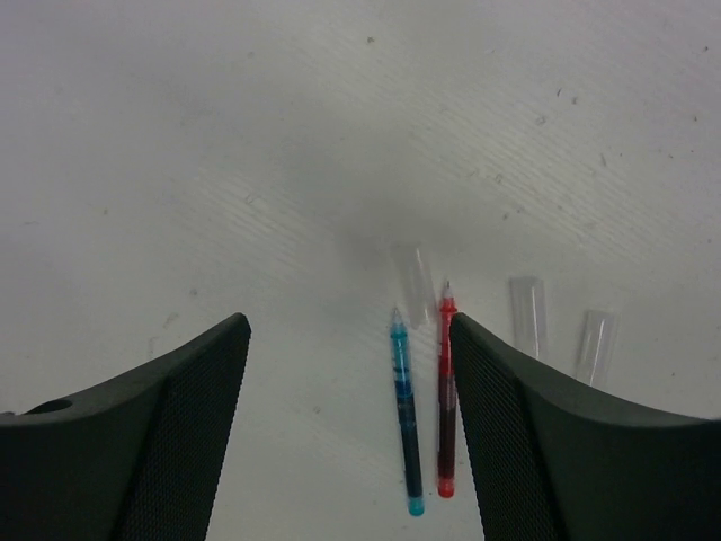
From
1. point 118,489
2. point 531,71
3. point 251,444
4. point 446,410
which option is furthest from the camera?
point 251,444

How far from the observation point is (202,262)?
23.0cm

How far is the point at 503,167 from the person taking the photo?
205mm

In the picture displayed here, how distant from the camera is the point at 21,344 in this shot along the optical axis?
25.2 cm

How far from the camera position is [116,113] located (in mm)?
215

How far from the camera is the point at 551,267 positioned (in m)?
0.214

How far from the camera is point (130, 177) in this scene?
0.730 feet

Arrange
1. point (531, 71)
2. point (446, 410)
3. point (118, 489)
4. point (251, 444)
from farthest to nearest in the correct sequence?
point (251, 444) > point (446, 410) > point (531, 71) > point (118, 489)

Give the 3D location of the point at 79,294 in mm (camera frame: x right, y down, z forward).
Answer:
(-160, 11, 241)

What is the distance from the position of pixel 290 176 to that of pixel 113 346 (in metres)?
0.142

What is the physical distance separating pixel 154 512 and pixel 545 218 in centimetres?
19.1

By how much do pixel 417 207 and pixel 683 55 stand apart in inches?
5.14

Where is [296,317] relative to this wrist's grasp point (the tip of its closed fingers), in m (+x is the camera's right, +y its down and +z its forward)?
(-0.029, -0.002, 0.084)

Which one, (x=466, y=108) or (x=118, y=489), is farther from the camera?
(x=466, y=108)

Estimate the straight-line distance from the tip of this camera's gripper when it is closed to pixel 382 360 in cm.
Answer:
8.9

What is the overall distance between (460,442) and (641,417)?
189 mm

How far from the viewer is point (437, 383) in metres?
0.233

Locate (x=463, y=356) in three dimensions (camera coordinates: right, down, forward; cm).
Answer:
(2.9, 2.5, 13.2)

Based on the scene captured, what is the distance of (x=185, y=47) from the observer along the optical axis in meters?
0.205

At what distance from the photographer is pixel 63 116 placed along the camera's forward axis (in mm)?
218

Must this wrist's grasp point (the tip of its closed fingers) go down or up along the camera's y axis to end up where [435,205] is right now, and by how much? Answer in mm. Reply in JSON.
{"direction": "up", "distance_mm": 57}

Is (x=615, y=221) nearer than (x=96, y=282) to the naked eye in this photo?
Yes

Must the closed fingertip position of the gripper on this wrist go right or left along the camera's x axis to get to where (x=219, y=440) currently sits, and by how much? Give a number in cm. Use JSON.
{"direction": "left", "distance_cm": 3.4}

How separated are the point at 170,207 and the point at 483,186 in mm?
157

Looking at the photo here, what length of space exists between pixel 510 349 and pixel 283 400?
165mm

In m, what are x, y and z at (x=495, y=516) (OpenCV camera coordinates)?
(0.030, 0.057, 0.102)
